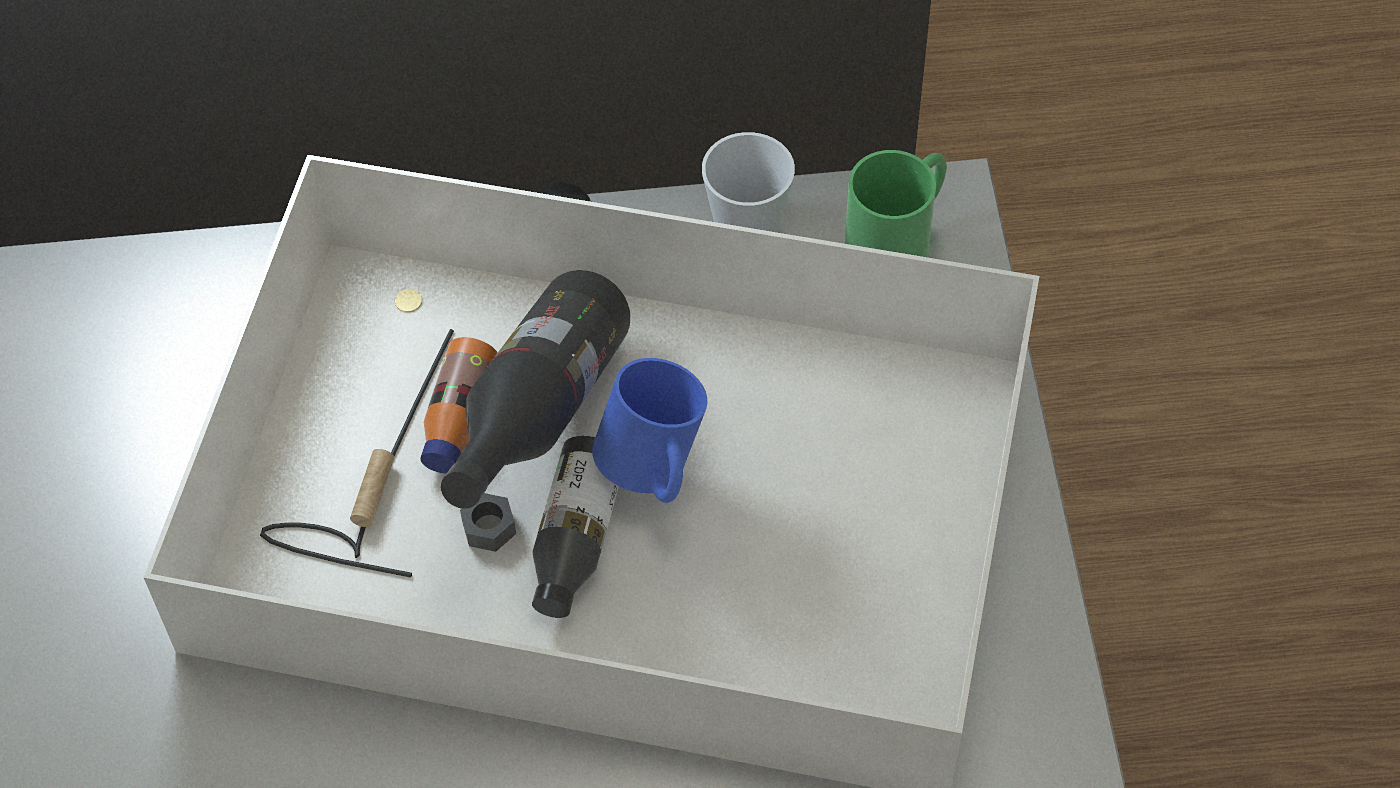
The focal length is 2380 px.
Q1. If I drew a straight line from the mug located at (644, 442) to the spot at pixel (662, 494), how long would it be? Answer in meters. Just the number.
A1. 0.04

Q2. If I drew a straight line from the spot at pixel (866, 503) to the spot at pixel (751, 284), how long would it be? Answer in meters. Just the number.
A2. 0.21

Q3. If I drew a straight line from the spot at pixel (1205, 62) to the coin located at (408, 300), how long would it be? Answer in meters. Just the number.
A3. 1.37

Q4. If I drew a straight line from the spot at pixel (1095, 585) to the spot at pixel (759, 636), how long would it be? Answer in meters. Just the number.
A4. 0.85

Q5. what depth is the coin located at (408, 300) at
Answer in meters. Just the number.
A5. 2.00

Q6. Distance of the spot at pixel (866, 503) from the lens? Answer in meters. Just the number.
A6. 1.89

